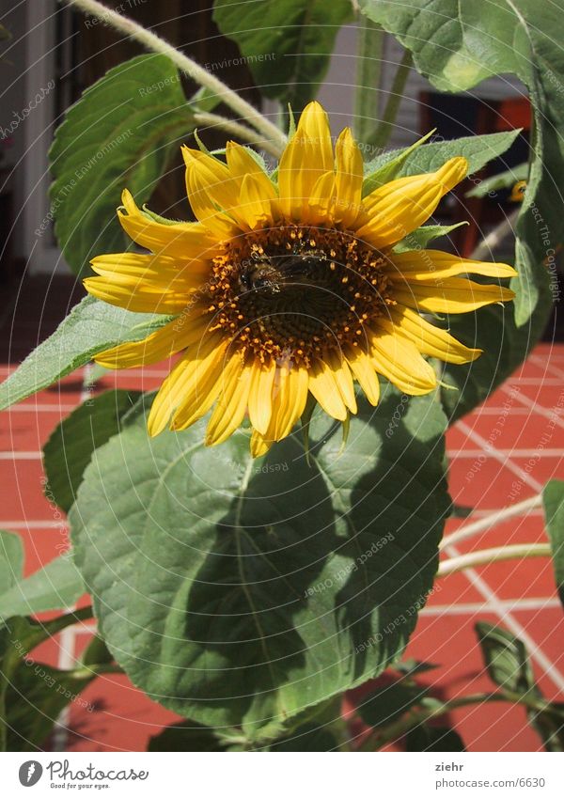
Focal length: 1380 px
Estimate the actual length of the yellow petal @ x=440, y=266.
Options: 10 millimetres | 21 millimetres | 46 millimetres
46 millimetres
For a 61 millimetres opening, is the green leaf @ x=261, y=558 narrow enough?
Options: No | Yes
No
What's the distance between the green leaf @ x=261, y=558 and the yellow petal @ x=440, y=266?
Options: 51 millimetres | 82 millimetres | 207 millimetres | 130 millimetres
130 millimetres
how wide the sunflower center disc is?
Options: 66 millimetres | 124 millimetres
66 millimetres
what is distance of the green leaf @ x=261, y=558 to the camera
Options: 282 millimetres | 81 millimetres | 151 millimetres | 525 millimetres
525 millimetres
